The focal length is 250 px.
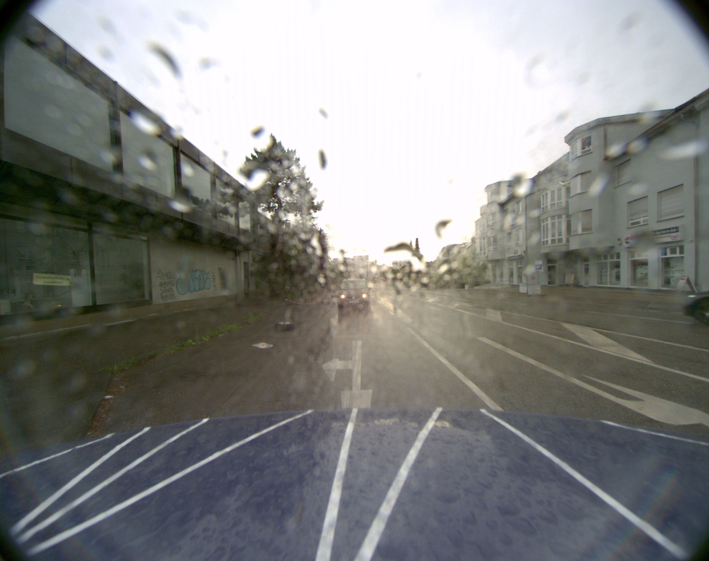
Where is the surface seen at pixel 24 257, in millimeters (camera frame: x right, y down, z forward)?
(-8541, -652, 6416)

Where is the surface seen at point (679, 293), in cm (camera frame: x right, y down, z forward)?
(1652, 52, 1271)

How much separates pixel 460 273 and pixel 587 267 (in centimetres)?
2787

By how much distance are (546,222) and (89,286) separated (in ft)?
97.3

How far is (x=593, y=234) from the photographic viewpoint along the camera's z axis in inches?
707

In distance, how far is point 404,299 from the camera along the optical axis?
20824 millimetres

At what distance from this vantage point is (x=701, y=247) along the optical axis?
12501mm

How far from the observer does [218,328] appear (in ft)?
27.8

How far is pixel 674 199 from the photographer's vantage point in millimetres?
13782

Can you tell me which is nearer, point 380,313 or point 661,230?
point 380,313

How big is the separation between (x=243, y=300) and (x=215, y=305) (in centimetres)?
295

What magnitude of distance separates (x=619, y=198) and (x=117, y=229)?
27990 millimetres

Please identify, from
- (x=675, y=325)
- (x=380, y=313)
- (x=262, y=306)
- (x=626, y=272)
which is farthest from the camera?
(x=626, y=272)

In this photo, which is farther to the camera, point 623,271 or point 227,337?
point 623,271

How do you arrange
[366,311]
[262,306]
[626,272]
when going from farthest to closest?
[626,272], [262,306], [366,311]

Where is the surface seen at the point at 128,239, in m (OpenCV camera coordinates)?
(-9.99, -1.90, 10.93)

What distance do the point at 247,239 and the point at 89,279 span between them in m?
8.71

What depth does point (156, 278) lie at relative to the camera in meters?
10.3

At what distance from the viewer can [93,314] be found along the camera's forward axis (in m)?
7.75

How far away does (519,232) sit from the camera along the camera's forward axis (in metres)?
25.8

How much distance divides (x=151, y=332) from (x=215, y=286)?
730 cm

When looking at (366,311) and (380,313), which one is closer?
(380,313)

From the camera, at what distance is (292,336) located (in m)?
7.52
